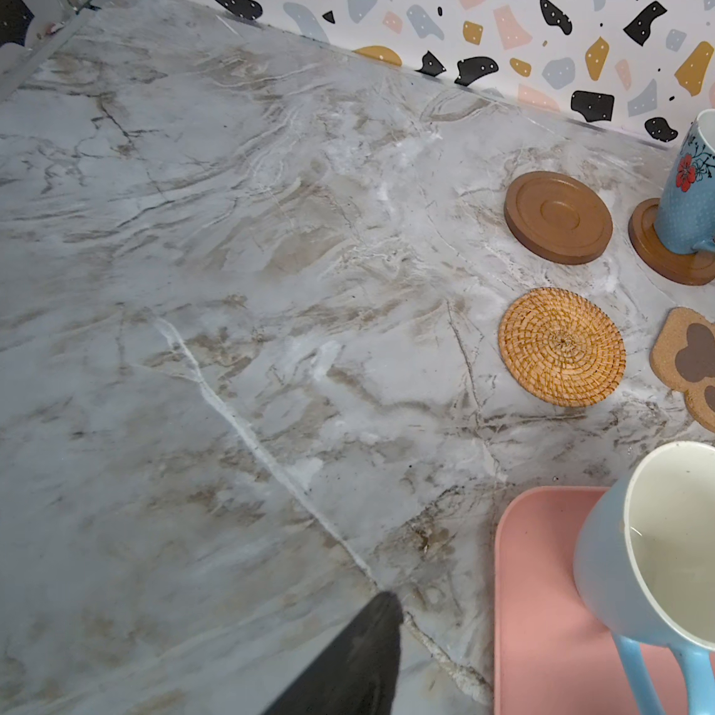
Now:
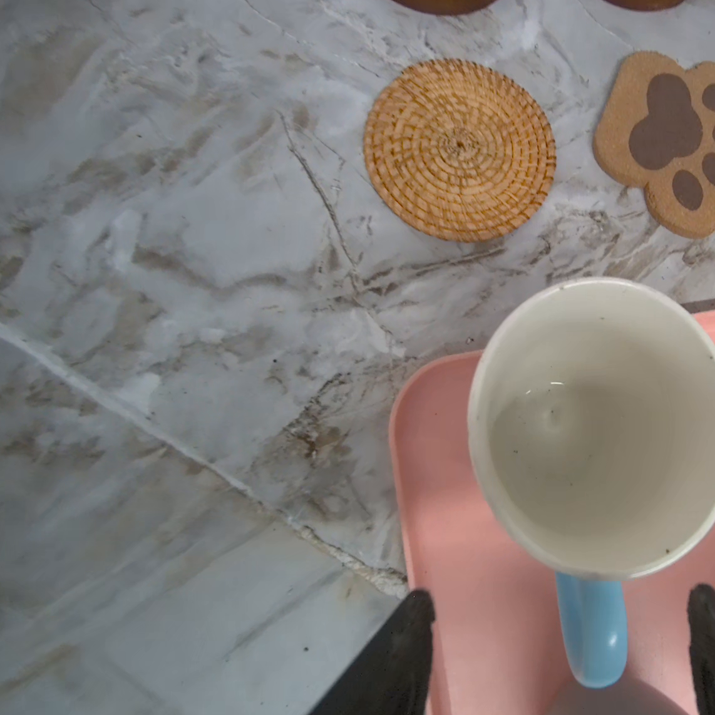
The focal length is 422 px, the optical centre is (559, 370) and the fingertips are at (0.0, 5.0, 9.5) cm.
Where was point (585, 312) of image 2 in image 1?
[681, 465]
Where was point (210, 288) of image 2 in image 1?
[375, 404]
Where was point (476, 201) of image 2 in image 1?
[571, 380]
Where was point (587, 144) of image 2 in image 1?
[646, 357]
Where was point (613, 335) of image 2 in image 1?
[692, 486]
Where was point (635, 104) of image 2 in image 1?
[678, 338]
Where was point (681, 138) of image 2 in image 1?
[709, 365]
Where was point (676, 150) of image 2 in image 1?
[706, 372]
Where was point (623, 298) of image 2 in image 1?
[709, 459]
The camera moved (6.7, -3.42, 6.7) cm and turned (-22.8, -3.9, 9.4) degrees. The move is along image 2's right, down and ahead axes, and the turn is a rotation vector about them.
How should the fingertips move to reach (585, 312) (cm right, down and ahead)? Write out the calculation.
In image 1: (681, 465)
Lens distortion: small
Without the rotation = (681, 465) rotated by (22.8, 3.9, -9.4) degrees = (713, 271)
Disparity in x = 713 - 585 = 128 px
Pixels from centre = 713 - 559 = 154 px
Depth = (focal length * move right - pixels from centre * move ahead) / disparity = (422 * 6.7 - 154 * 6.7) / 128 = (2827.4 - 1031.8) / 128 = 1795.6 / 128 = 14.0 cm
Right of the camera = (x - centre x) * depth / focal length = (585 - 559) * 14.0 / 422 = 0.9 cm
Down from the camera = (y - centre y) * depth / focal length = (312 - 370) * 14.0 / 422 = -1.9 cm
From the fingertips = (right, down, depth) - fingertips = (0.9, -1.9, 14.0) - (0.0, 5.0, 9.5) = (0.9, -6.9, 4.5) cm
Between the fingers? no
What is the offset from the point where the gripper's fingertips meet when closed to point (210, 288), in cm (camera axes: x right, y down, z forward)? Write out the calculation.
In image 1: (375, 404)
Lens distortion: small
Without the rotation = (375, 404) rotated by (22.8, 3.9, -9.4) degrees = (397, 262)
Disparity in x = 397 - 210 = 187 px
Pixels from centre = 397 - 559 = -162 px
Depth = (focal length * move right - pixels from centre * move ahead) / disparity = (422 * 6.7 - (-162) * 6.7) / 187 = (2827.4 - (-1085.4)) / 187 = 3912.8 / 187 = 20.9 cm
Right of the camera ~ -17.2 cm
Down from the camera ~ -3.8 cm
From the fingertips = (right, down, depth) - fingertips = (-17.2, -3.8, 20.9) - (0.0, 5.0, 9.5) = (-17.2, -8.8, 11.4) cm
Between the fingers? no
